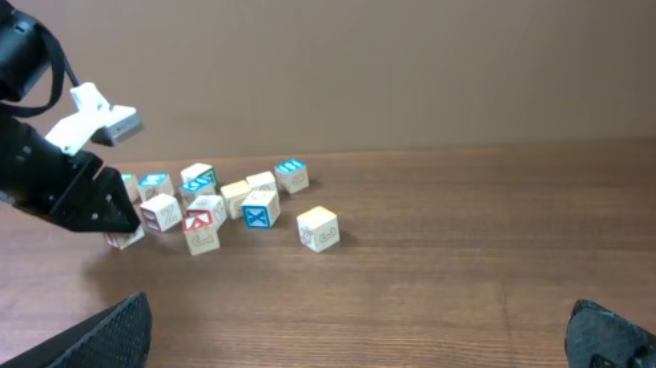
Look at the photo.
<question>Is your hand currently to the left of the pale cube at pixel (x=234, y=191)? True or false?</question>
<answer>false</answer>
<question>Which sideways direction, as seen in the image, moves the gripper away from the bird cube at pixel (x=160, y=209)?</question>
<answer>right</answer>
